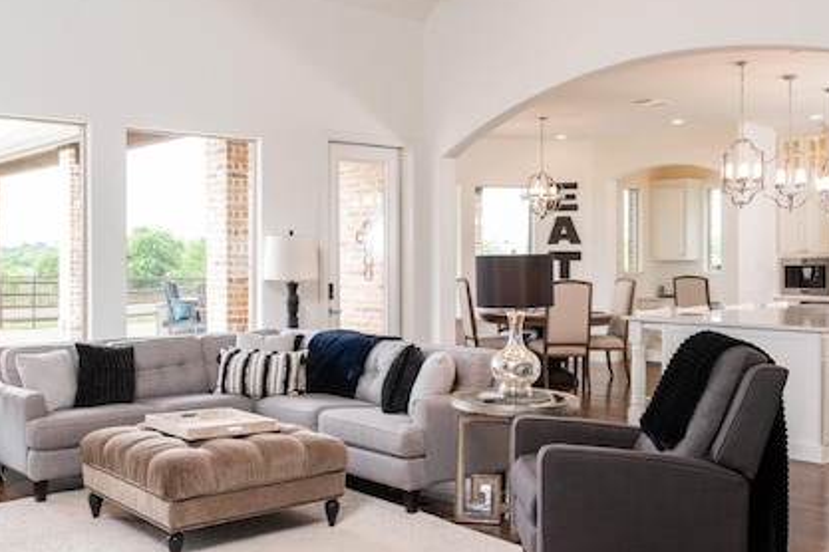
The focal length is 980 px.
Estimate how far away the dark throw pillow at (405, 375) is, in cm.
537.9
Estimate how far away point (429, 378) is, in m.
5.168
